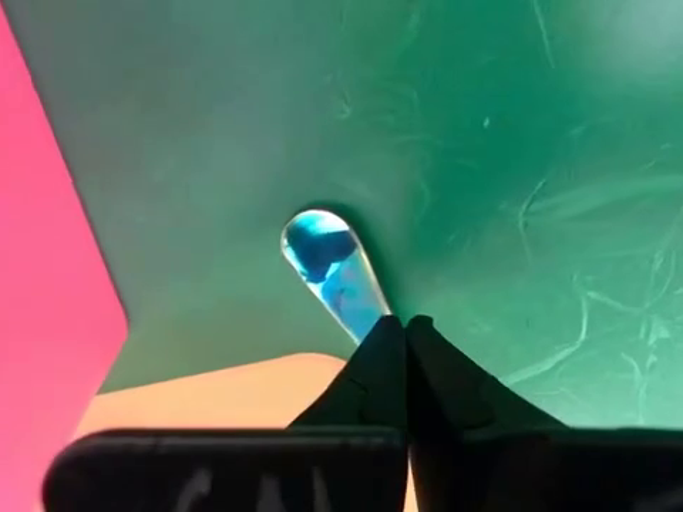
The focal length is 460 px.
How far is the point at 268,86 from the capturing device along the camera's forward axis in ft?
0.305

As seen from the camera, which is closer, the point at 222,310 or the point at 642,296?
the point at 642,296

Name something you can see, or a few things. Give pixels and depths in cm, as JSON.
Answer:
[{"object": "blue fork", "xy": [332, 270], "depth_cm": 11.5}]

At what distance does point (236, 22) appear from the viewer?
87 mm

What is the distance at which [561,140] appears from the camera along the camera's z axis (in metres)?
0.085

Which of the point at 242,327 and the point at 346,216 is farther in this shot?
the point at 242,327

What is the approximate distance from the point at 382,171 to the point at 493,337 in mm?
55

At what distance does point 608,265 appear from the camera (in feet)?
0.325

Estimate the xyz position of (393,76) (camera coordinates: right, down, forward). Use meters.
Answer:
(0.010, -0.034, 0.086)

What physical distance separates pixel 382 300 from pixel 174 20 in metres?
0.077

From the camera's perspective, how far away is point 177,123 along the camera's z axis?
10.3 cm

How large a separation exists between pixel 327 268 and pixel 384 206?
0.022 metres

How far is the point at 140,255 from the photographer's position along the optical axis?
0.131m

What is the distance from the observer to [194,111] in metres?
0.101

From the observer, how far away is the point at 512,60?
0.079 m

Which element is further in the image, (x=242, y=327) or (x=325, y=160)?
(x=242, y=327)

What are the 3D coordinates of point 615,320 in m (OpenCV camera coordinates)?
(0.065, 0.015, 0.108)
